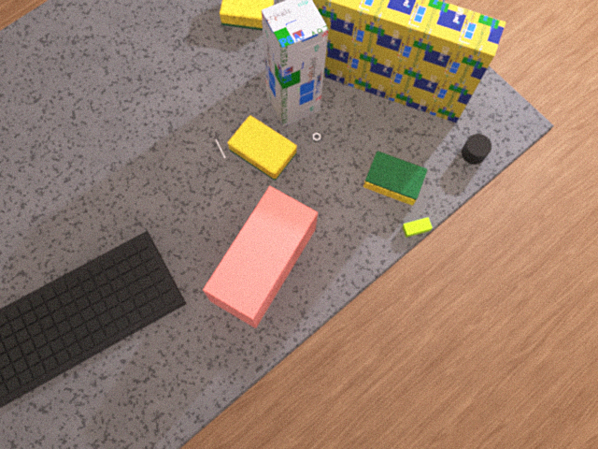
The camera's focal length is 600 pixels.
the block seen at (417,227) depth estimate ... 36.8 inches
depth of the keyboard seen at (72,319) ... 34.6 inches
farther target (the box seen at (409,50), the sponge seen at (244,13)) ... the sponge
